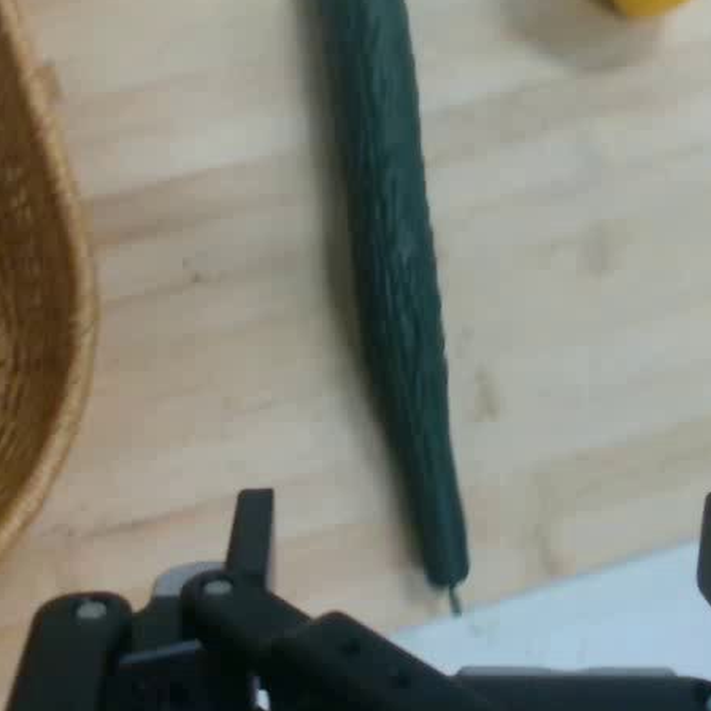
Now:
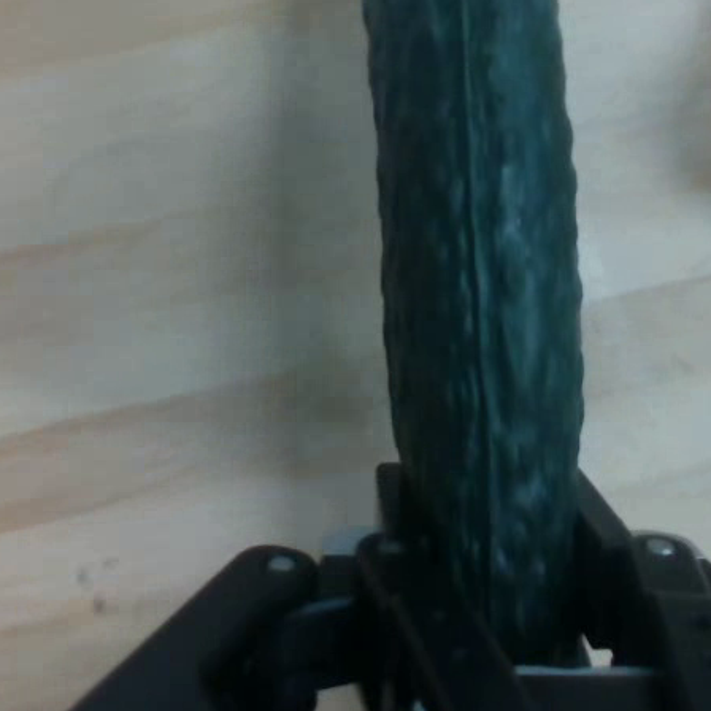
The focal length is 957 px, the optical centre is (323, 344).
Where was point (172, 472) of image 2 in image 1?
[232, 204]
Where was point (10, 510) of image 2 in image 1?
[141, 228]
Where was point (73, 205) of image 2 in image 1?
[166, 61]
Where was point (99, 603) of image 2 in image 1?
[196, 276]
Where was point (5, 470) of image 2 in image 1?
[137, 206]
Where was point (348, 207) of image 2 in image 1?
[323, 56]
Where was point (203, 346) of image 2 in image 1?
[246, 135]
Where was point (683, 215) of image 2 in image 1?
[512, 52]
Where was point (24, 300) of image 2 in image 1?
[141, 114]
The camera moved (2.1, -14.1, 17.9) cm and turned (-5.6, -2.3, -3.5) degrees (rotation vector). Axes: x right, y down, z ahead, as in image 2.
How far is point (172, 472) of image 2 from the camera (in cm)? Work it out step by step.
Same point in image 1: (232, 204)
Lens distortion: small
Without the rotation = (232, 204) rotated by (5.6, 2.3, 3.5) degrees = (281, 103)
Disparity in y = 103 - 472 = -369 px
Pixels from centre = 103 - 344 = -241 px
Depth = (focal length * move down - pixels from centre * move ahead) / disparity = (957 * (-14.1) - (-241) * 17.9) / (-369) = (-13493.7 - (-4313.9)) / (-369) = -9179.8 / (-369) = 24.9 cm
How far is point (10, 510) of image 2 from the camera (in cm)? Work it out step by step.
Same point in image 1: (141, 228)
Lens distortion: small
Without the rotation = (141, 228) rotated by (5.6, 2.3, 3.5) degrees = (188, 123)
Disparity in y = 123 - 510 = -387 px
Pixels from centre = 123 - 344 = -221 px
Depth = (focal length * move down - pixels from centre * move ahead) / disparity = (957 * (-14.1) - (-221) * 17.9) / (-387) = (-13493.7 - (-3955.9)) / (-387) = -9537.8 / (-387) = 24.6 cm
